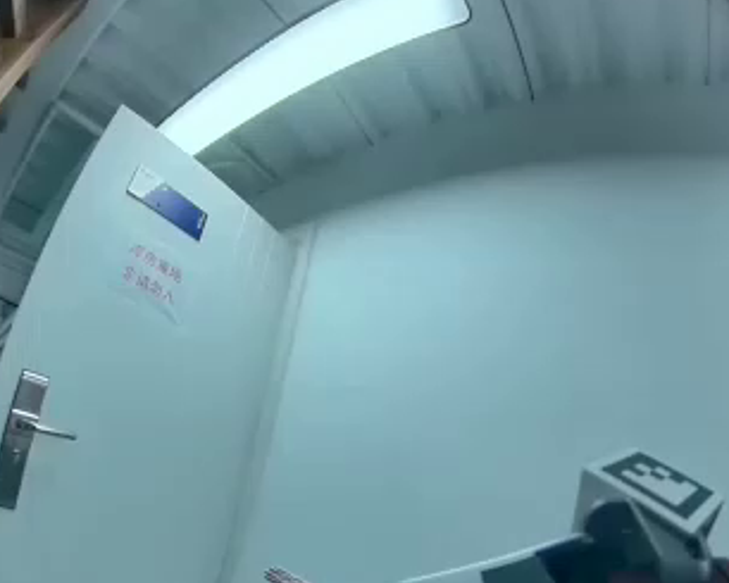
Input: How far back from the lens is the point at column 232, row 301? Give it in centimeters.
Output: 123.9 centimeters
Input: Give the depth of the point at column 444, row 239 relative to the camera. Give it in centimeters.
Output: 136.5 centimeters
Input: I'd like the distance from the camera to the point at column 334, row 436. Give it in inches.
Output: 43.8 inches
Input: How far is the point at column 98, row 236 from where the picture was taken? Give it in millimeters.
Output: 838 millimeters
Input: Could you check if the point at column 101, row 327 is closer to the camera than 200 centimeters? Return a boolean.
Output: true
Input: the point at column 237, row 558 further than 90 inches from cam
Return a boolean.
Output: false
